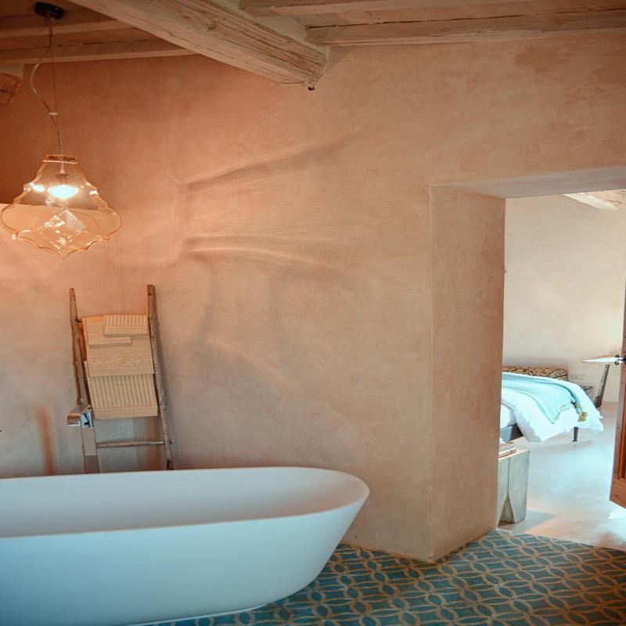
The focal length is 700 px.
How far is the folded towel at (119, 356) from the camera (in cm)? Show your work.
Edges: (86, 359), (151, 355)
Actual size ≈ 34.0 cm
Apparent size = √((151 − 86)² + (359 − 355)²) = 65 px
Depth = focal length × actual size ÷ apparent size = 700 × 34.0 ÷ 65 = 366.2 cm
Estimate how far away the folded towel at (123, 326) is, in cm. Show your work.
Edges: (103, 325), (148, 325)
Actual size ≈ 23.3 cm
Apparent size = 148 − 103 = 45 px
Depth = focal length × actual size ÷ apparent size = 700 × 23.3 ÷ 45 = 362.4 cm
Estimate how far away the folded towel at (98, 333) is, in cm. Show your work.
Edges: (84, 341), (130, 338)
Actual size ≈ 23.5 cm
Apparent size = √((130 − 84)² + (341 − 338)²) = 46 px
Depth = focal length × actual size ÷ apparent size = 700 × 23.5 ÷ 46 = 357.6 cm
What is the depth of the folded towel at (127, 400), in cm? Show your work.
Edges: (90, 398), (156, 395)
Actual size ≈ 34.5 cm
Apparent size = √((156 − 90)² + (398 − 395)²) = 66 px
Depth = focal length × actual size ÷ apparent size = 700 × 34.5 ÷ 66 = 365.9 cm
